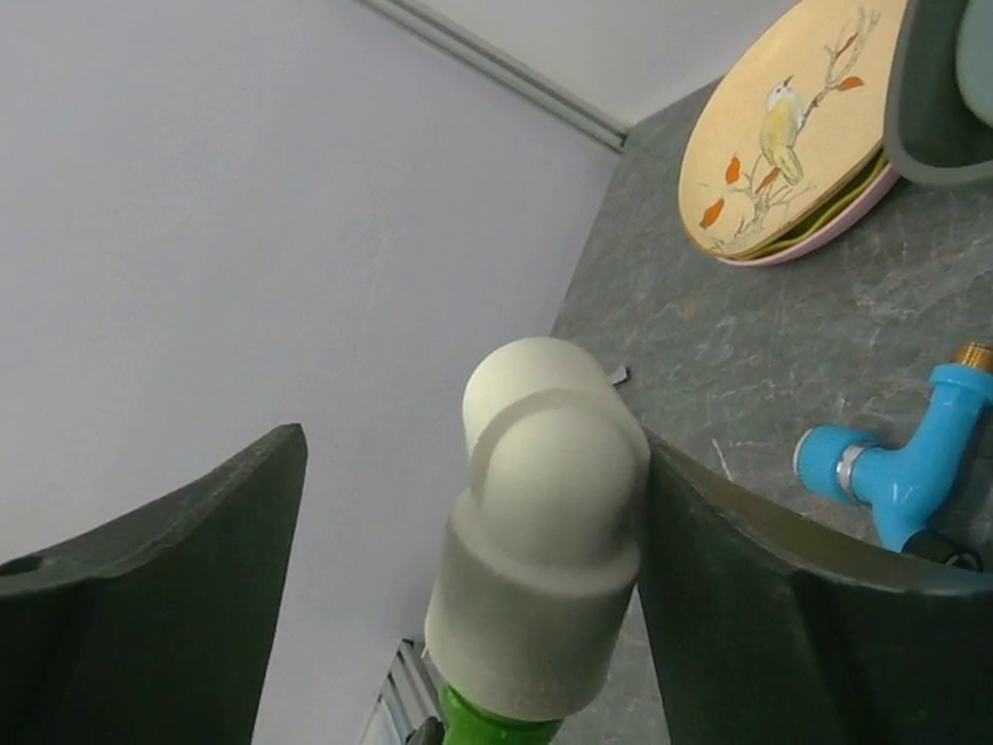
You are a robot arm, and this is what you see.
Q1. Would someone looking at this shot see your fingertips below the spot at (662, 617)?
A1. No

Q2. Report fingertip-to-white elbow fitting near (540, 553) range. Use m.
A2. 0.041 meters

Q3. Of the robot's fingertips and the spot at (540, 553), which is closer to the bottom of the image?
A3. The spot at (540, 553)

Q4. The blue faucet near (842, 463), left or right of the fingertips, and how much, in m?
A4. Right 0.186 meters

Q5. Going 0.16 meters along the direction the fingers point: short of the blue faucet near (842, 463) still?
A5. No

